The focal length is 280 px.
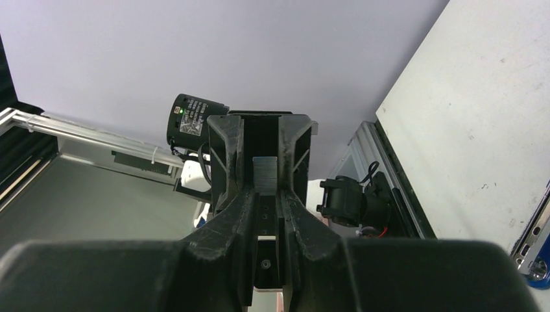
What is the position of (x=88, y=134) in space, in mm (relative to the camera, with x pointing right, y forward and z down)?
(-531, 803, -61)

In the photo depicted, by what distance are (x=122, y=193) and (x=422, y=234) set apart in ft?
10.713

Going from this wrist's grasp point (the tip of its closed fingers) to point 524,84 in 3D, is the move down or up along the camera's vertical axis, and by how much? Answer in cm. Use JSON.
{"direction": "up", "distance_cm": 11.4}

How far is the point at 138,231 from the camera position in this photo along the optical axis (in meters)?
2.868

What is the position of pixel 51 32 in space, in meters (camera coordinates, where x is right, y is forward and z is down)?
(-0.513, 0.643, -0.285)

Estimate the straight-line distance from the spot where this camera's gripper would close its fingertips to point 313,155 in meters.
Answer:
0.732

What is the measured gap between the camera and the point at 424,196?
0.496m

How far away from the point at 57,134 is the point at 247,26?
62.8 centimetres

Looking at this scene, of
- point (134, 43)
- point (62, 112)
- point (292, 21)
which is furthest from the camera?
point (62, 112)

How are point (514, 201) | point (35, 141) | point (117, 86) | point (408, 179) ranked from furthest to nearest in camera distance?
point (35, 141) > point (117, 86) > point (408, 179) > point (514, 201)

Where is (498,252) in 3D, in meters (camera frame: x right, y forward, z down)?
(0.027, 0.033, 0.011)

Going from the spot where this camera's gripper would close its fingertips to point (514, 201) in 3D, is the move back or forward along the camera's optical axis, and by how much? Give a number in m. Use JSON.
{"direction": "forward", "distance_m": 0.200}

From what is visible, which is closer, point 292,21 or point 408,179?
point 408,179

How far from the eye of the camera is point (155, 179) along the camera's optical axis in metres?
3.278

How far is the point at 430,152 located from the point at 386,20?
0.309m

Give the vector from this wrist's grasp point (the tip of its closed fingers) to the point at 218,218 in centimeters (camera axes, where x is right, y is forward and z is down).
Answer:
(-1.5, -5.3, 0.3)

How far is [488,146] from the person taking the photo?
0.402 meters

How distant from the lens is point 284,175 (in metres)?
0.139

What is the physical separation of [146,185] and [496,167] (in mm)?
3331

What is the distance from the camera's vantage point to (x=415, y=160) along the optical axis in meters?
0.543

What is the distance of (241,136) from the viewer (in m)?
0.158

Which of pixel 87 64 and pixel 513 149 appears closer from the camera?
pixel 513 149

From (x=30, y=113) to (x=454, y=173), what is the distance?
105.2 cm

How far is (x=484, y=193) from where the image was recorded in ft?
1.280

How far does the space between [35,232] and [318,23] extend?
3.348m

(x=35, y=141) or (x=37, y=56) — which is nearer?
(x=37, y=56)

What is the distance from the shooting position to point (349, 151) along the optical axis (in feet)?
2.690
